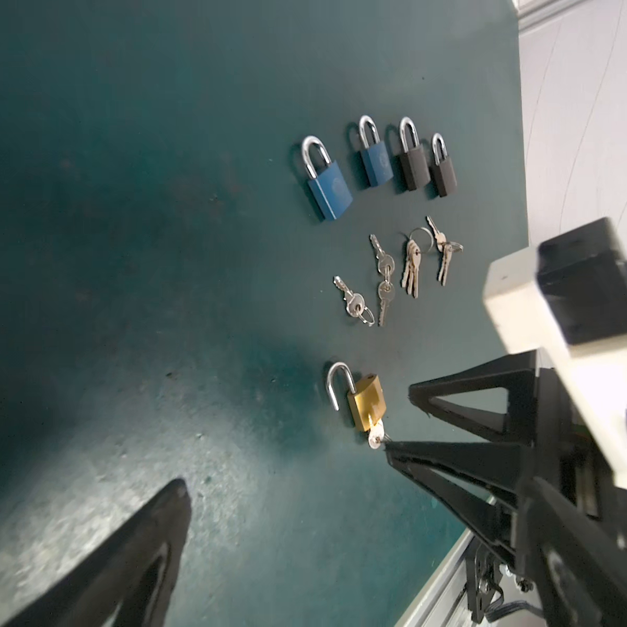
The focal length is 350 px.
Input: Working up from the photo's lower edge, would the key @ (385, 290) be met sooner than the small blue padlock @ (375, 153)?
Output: Yes
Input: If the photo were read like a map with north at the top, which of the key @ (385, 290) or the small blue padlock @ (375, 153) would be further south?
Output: The key
